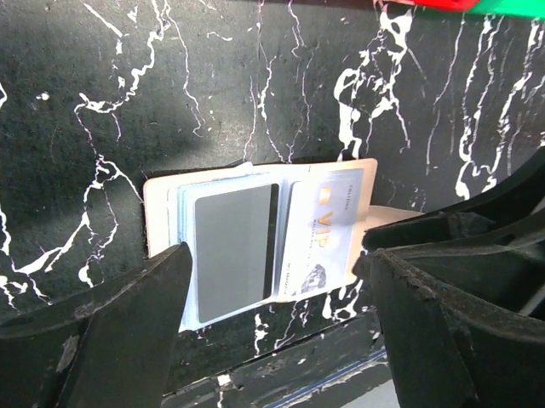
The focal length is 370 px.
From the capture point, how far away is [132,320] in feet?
0.30

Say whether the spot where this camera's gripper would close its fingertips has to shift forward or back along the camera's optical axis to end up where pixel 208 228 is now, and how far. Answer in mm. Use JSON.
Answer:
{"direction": "forward", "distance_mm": 56}

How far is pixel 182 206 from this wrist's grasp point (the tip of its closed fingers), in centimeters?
6.9

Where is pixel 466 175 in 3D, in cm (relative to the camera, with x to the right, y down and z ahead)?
(17.9, -2.6, 33.3)

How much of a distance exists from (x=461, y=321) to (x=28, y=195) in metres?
0.18

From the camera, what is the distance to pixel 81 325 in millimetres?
71

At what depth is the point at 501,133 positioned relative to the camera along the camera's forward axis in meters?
0.33

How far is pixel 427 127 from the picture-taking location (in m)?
0.28

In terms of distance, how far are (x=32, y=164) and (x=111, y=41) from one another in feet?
0.21

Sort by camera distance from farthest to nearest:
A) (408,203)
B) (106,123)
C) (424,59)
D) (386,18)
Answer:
(408,203), (424,59), (386,18), (106,123)

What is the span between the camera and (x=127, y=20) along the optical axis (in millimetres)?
163

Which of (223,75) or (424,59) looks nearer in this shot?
(223,75)

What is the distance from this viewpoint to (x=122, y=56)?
16.7 cm

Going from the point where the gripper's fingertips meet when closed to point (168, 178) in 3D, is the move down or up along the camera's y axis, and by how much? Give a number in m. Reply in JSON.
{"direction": "up", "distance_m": 0.032}

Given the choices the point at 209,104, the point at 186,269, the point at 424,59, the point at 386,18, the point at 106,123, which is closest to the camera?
the point at 186,269

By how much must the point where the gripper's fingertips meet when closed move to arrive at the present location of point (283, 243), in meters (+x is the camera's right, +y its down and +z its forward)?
(0.005, 0.007, 0.093)

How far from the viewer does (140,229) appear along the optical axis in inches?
8.01

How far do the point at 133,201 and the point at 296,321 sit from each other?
0.556 feet

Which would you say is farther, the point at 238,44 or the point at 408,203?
the point at 408,203

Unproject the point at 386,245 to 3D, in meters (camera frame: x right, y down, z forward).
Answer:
(0.073, 0.027, 0.235)

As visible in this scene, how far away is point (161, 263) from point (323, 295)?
0.21 metres

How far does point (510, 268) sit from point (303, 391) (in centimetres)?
24.0

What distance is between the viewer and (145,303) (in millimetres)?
101

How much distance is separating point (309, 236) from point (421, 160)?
12.1 cm

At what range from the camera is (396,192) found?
296 millimetres

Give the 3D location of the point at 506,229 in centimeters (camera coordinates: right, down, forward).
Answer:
(11.3, 1.3, 17.2)

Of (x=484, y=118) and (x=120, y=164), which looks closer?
(x=120, y=164)
